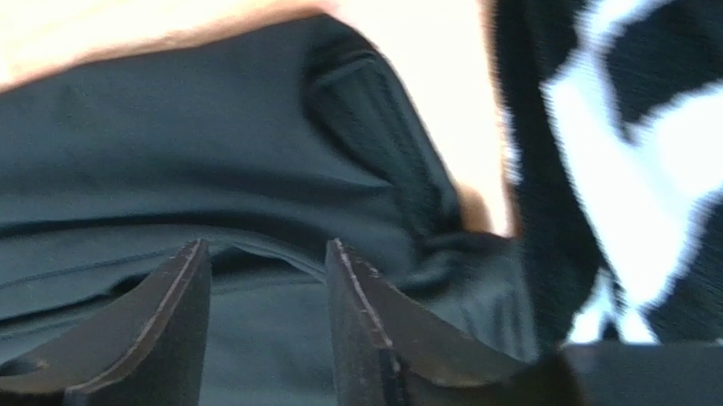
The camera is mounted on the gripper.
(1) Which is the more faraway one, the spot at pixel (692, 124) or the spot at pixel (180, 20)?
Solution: the spot at pixel (180, 20)
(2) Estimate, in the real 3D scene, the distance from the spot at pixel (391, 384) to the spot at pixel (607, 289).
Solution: ~19.4 centimetres
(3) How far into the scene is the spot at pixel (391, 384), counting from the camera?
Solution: ~7.1 centimetres
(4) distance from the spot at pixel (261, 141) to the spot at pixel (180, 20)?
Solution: ~5.2 centimetres
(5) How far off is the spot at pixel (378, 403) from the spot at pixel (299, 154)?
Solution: ~15.0 centimetres
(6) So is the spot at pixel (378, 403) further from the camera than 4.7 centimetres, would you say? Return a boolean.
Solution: true
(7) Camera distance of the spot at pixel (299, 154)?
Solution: ~22.0 centimetres
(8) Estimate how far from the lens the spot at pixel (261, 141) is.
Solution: ~21.6 centimetres
